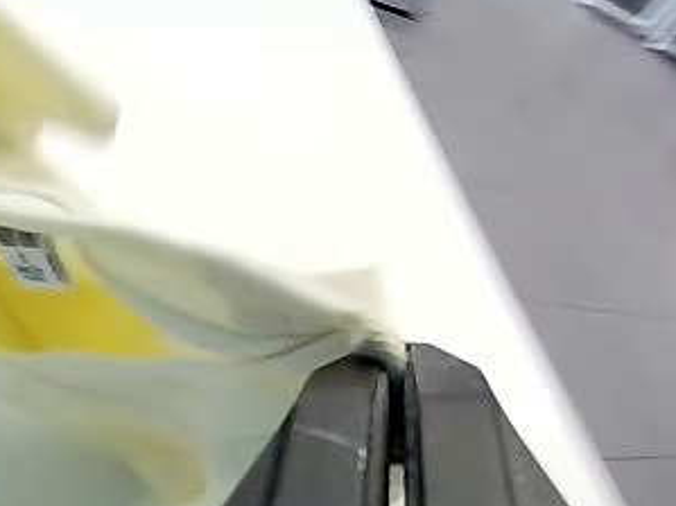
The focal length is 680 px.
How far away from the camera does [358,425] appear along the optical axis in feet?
0.245

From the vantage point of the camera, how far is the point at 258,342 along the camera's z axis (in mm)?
104

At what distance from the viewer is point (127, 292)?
0.365 feet

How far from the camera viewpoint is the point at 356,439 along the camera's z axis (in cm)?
7.3

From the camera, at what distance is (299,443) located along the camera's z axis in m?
0.072

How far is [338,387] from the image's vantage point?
0.081 meters
